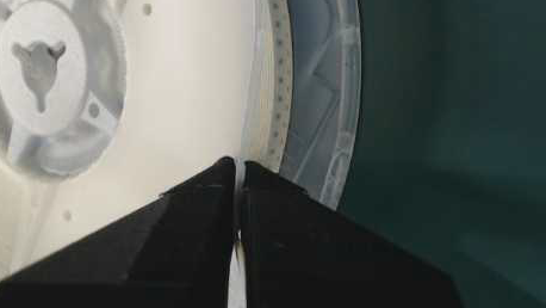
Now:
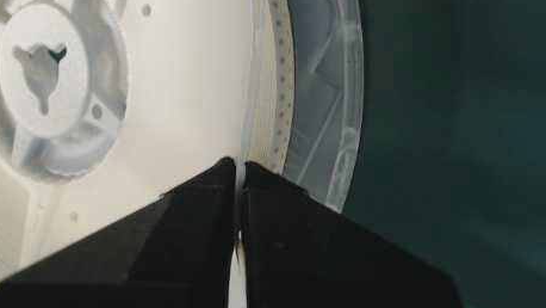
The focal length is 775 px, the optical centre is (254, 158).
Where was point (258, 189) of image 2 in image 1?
on the gripper
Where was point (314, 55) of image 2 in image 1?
moved
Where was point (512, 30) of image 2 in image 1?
out of view
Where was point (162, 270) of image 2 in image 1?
on the gripper
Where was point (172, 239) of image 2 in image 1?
on the gripper
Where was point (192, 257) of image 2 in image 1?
on the gripper
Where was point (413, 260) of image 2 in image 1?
on the gripper
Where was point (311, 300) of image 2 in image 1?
on the gripper
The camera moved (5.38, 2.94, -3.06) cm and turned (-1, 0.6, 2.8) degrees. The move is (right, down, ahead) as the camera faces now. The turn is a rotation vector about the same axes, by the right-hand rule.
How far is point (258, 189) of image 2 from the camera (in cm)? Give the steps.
Same point in image 1: it moves with the camera, so can't triangulate
Depth ≈ 13.1 cm
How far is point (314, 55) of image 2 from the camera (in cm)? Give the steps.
Same point in image 1: it moved, so can't triangulate
Depth ≈ 16.5 cm
